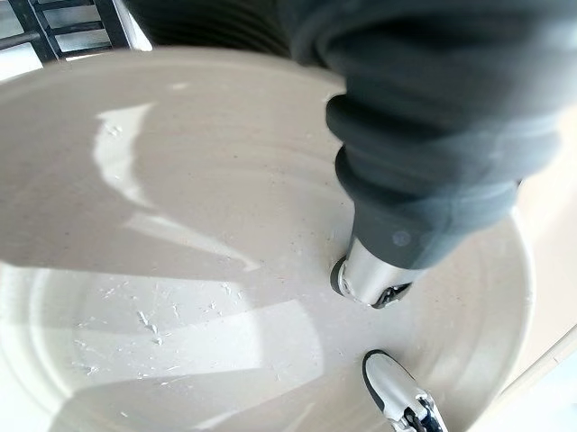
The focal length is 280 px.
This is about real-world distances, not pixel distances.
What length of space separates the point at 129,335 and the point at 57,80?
0.10 metres

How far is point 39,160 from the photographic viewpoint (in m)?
0.08

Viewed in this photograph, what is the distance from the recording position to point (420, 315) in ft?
0.45

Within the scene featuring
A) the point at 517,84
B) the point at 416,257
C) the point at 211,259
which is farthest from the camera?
the point at 211,259

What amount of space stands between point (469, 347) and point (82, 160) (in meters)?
0.18

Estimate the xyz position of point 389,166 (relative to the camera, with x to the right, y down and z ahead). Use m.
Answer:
(0.025, -0.017, 0.074)

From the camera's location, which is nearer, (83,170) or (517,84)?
(517,84)

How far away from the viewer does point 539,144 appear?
0.07 meters

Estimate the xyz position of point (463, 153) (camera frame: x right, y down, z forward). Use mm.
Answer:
(39, -18, 65)

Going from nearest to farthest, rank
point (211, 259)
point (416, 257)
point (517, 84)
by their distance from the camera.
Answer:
point (517, 84), point (416, 257), point (211, 259)

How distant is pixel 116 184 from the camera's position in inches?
3.91

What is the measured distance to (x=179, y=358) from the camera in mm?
126

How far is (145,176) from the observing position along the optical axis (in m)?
0.10

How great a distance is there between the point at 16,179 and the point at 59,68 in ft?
0.12

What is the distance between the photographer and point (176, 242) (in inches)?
4.63

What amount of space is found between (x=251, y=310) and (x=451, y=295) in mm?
94

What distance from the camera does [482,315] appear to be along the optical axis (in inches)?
5.24

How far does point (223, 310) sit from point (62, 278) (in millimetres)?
64

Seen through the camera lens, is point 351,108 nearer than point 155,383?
Yes

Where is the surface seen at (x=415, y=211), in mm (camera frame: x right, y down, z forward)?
(33, -6, 78)

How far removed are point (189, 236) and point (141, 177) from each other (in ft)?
0.10

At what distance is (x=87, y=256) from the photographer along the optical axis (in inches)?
4.43

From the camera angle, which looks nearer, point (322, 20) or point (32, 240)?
point (322, 20)
